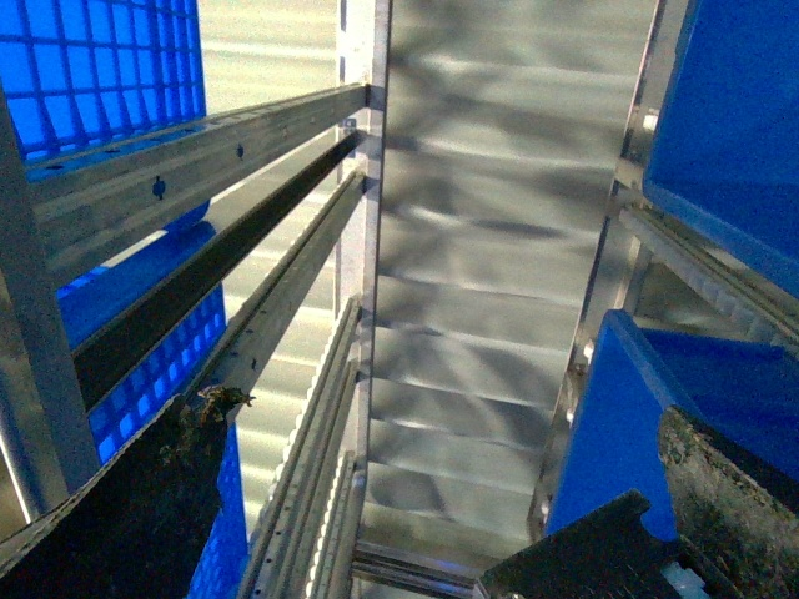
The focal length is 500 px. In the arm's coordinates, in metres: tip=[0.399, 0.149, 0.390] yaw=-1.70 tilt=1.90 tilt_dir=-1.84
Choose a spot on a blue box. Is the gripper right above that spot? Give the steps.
Blue box: at (98, 71)
Spot straight below the gripper: (438, 416)
Error right in the image ≈ 0.127 m, ignoring height (the point only appears left of the landing spot because of the viewpoint)
Error up in the image ≈ -0.069 m, ignoring height (the point only appears above the landing spot because of the viewpoint)
Image right, in the arm's axes = (cos(yaw), sin(yaw)) = (cos(-1.70), sin(-1.70)) = (-0.129, -0.992)
Image up, in the arm's axes = (-sin(yaw), cos(yaw)) = (0.992, -0.129)
Move = error right * image right + error up * image up = 0.127 * (-0.129, -0.992) + (-0.069) * (0.992, -0.129) = (-0.085, -0.117) m
Target = tip + move = (0.399, 0.149) + (-0.085, -0.117) = (0.314, 0.032) m
Distance to move = sqrt((-0.085)^2 + (-0.117)^2) = 0.145 m
Lined up (within 0.02 m)? 0.145 >= 0.02, so no
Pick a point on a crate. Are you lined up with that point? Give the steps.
Crate: at (669, 368)
Spot straight below the gripper: (438, 416)
Error right in the image ≈ 0.290 m
Error up in the image ≈ 0.123 m
Image right, in the arm's axes = (cos(yaw), sin(yaw)) = (cos(-1.70), sin(-1.70)) = (-0.129, -0.992)
Image up, in the arm's axes = (-sin(yaw), cos(yaw)) = (0.992, -0.129)
Move = error right * image right + error up * image up = 0.290 * (-0.129, -0.992) + 0.123 * (0.992, -0.129) = (0.085, -0.304) m
Target = tip + move = (0.399, 0.149) + (0.085, -0.304) = (0.484, -0.155) m
Distance to move = sqrt(0.085^2 + (-0.304)^2) = 0.316 m
Lined up (within 0.02 m)? 0.316 >= 0.02, so no
